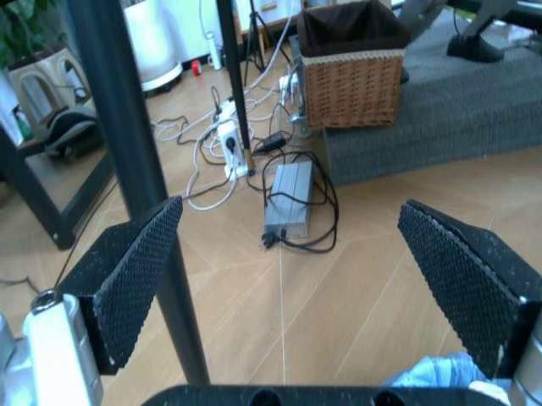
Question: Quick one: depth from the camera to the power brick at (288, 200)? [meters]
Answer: 0.881m

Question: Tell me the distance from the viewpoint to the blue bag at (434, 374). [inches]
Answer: 12.1in

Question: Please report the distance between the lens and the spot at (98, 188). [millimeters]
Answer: 1321mm

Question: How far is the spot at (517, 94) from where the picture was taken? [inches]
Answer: 32.9in

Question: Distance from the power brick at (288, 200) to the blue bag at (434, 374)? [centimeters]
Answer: 60.7cm

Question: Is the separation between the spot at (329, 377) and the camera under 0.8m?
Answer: yep

